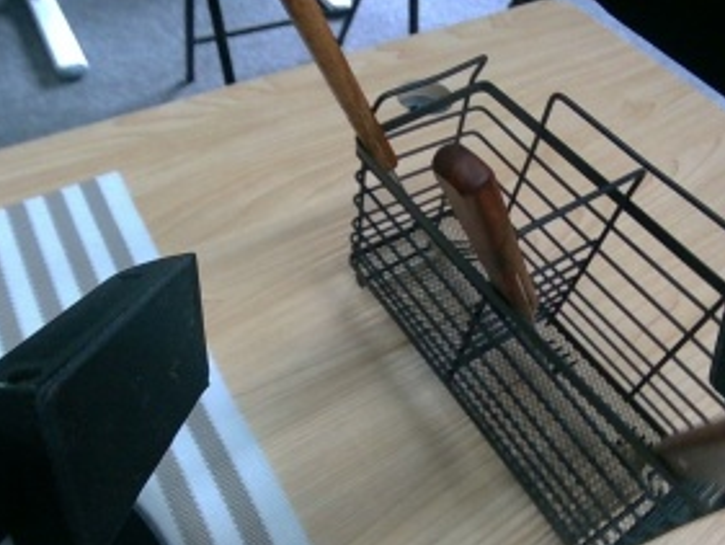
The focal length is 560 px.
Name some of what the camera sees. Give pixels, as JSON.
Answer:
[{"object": "basket", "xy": [558, 339]}]

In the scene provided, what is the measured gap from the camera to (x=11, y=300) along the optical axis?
1.111 feet

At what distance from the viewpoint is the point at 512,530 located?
27.4 cm

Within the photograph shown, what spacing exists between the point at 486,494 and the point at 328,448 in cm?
8.4

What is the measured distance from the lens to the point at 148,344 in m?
0.08

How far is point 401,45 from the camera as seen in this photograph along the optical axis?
1.706ft

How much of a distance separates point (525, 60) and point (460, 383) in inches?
13.71

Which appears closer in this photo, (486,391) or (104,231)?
(486,391)

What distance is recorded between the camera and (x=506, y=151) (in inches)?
17.39

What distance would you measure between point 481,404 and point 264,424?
118 mm

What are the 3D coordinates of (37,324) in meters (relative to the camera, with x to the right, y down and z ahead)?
(-0.182, 0.029, 0.330)

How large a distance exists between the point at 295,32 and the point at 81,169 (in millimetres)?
1280

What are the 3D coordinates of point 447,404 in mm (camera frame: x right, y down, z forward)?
(48, 74, 312)

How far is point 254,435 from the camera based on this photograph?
0.30 metres

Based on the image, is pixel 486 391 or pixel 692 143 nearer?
pixel 486 391

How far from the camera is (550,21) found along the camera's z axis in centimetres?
56.4

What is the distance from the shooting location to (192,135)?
1.413ft

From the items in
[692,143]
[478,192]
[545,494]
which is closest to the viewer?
[478,192]
